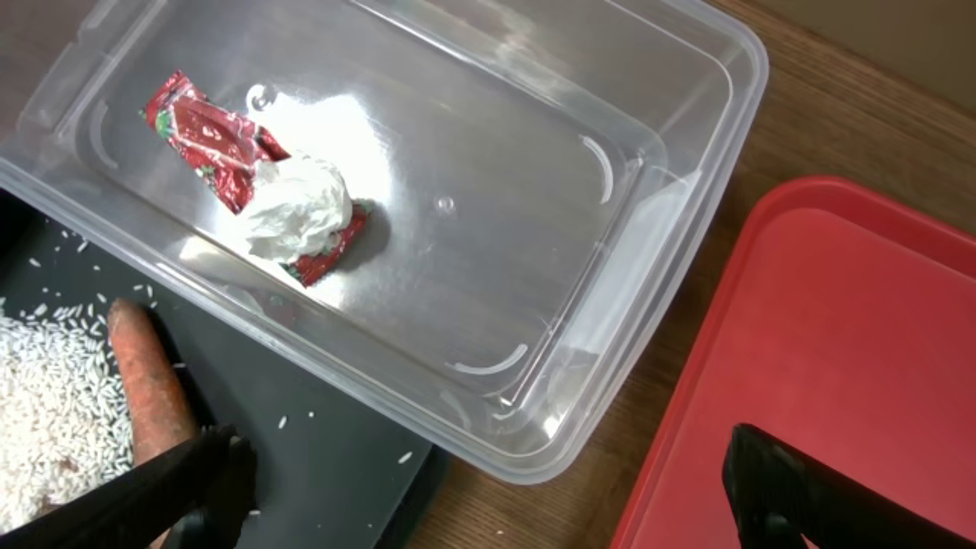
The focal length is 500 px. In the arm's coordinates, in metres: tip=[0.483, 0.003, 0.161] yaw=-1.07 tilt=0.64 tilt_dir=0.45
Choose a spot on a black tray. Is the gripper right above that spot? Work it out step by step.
Black tray: at (305, 443)
Going straight down, the gripper lands at: (474, 398)
Gap right in the picture ≈ -0.086 m
Gap up in the picture ≈ -0.024 m
Picture right, in the arm's axes = (cos(yaw), sin(yaw)) = (cos(-1.07), sin(-1.07)) = (0.480, -0.877)
Picture up, in the arm's axes = (-sin(yaw), cos(yaw)) = (0.877, 0.480)
Move = gap right · picture right + gap up · picture up = -0.086 · (0.480, -0.877) + (-0.024) · (0.877, 0.480) = (-0.062, 0.064) m
New position = tip + move = (0.483, 0.003) + (-0.062, 0.064) = (0.421, 0.067) m
Distance to move = √((-0.062)² + 0.064²) = 0.089 m
Lined up (within 0.02 m)? 0.089 ≥ 0.02, so no
